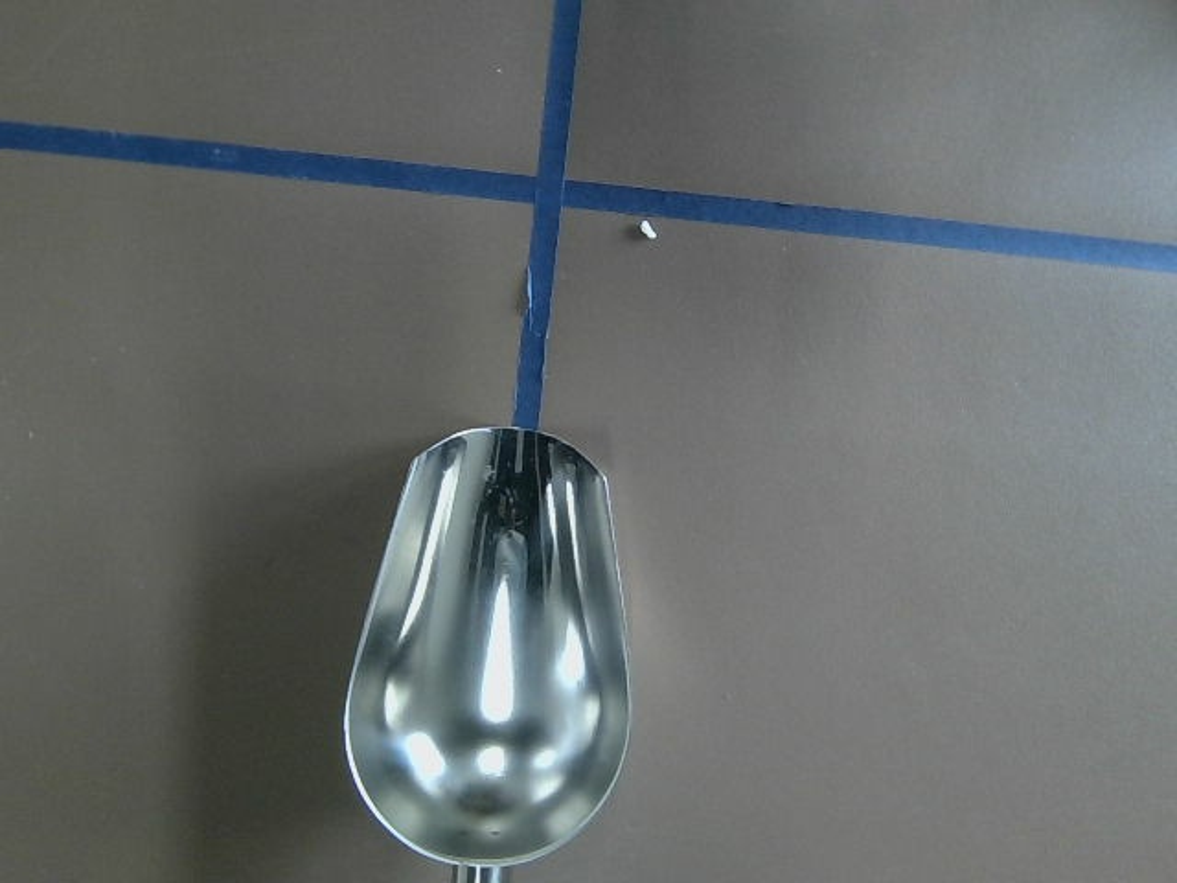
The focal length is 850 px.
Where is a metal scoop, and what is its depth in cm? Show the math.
Pixel: (488, 694)
Edge pixels: (357, 655), (626, 655)
Span in pixels = 626 − 357 = 269 px
Real span ≈ 9.5 cm
Distance from the camera = focal length × real span / span in pixels = 850 × 9.5 / 269 = 30.0 cm
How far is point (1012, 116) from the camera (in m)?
0.323
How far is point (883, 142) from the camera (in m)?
0.322
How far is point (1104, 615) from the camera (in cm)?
33.7
